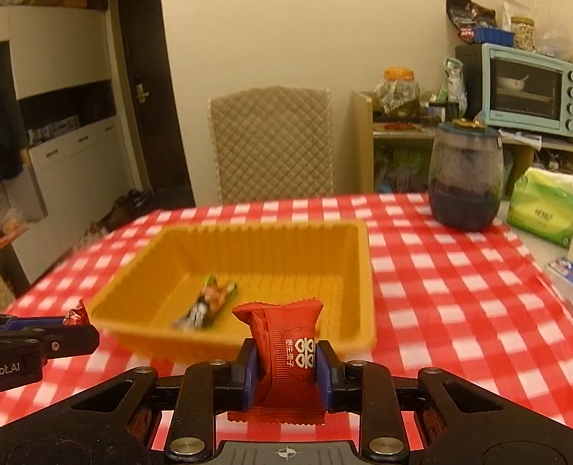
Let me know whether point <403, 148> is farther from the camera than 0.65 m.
yes
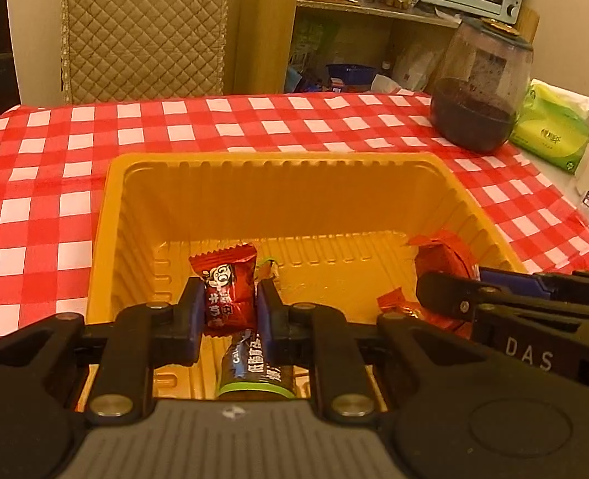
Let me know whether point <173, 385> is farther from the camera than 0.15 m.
yes
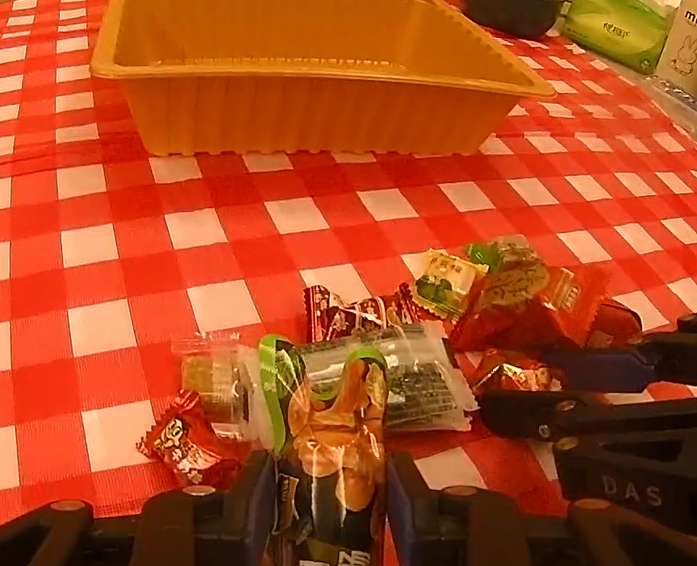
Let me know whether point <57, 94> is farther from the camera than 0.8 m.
no
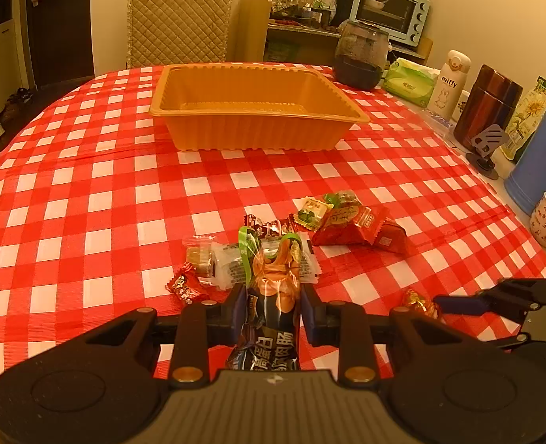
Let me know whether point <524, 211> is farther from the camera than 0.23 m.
yes
